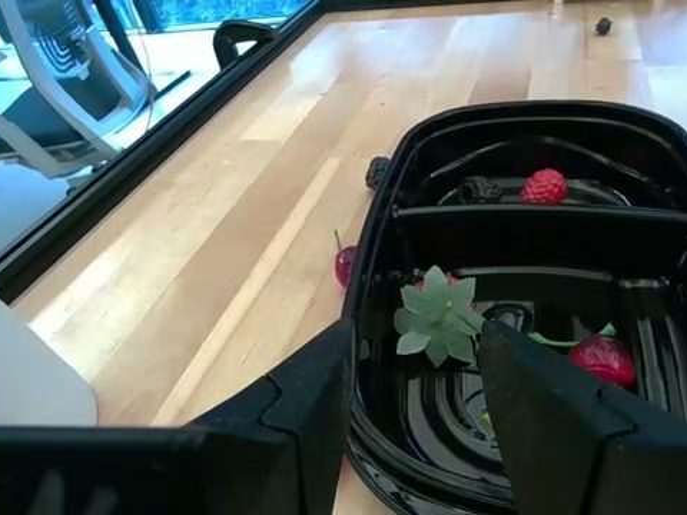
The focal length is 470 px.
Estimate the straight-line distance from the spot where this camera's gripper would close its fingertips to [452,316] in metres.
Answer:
0.090

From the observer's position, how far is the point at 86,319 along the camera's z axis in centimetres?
26.9

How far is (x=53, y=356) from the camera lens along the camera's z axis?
0.213 meters

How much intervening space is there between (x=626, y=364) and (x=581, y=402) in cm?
13.5

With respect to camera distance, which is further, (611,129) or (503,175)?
(503,175)

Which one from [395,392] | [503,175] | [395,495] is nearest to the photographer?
[395,495]

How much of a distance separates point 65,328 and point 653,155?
0.335 metres

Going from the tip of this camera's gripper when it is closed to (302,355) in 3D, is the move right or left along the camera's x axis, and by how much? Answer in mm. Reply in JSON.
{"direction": "left", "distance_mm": 26}

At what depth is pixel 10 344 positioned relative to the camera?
18.5 centimetres

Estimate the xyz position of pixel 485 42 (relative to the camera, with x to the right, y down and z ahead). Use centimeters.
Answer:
(15.0, -22.6, 47.7)

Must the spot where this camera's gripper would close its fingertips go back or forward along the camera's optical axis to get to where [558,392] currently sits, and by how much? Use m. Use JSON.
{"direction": "back", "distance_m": 0.041}

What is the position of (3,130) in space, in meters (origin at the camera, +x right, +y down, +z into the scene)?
(-0.948, -0.355, 1.365)

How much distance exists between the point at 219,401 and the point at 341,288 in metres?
0.083

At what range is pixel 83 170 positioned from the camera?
1.498 m

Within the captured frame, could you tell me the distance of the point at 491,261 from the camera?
23.6 centimetres

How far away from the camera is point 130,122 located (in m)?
1.598

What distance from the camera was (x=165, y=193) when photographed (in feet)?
1.174

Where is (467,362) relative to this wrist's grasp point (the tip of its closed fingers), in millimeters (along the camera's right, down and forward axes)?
(37, 27, 94)

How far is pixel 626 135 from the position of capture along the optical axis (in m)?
0.245

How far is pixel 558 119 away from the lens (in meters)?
0.260

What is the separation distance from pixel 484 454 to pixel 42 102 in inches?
68.75

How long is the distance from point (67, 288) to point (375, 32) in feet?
1.456

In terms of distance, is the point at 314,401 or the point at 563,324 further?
the point at 563,324

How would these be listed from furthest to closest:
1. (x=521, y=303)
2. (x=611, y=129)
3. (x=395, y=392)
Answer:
(x=611, y=129) → (x=521, y=303) → (x=395, y=392)

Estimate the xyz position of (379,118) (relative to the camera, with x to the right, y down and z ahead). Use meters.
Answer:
(0.031, -0.117, 0.390)

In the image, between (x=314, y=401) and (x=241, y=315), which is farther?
(x=241, y=315)

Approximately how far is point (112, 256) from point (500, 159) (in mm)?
254
